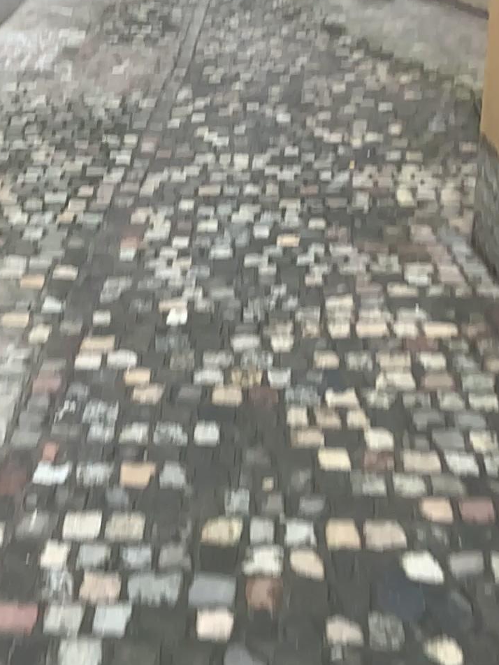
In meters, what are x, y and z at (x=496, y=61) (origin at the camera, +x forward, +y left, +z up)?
(3.69, -0.82, 0.90)

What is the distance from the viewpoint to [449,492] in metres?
2.73

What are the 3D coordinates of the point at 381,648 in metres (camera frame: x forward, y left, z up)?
(2.25, -0.25, -0.60)

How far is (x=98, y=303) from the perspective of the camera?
358cm

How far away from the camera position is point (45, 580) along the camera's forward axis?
2380mm

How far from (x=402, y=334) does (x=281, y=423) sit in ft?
2.10

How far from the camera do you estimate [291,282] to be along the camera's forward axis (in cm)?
372

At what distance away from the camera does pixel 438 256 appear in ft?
12.9

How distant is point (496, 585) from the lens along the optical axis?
2.43 metres

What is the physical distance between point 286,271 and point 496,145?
2.77 ft

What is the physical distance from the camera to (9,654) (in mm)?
2207

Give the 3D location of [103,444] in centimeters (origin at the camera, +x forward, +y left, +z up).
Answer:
(282, 37, -28)

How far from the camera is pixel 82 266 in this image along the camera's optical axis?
382 centimetres

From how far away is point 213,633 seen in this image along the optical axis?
7.44ft
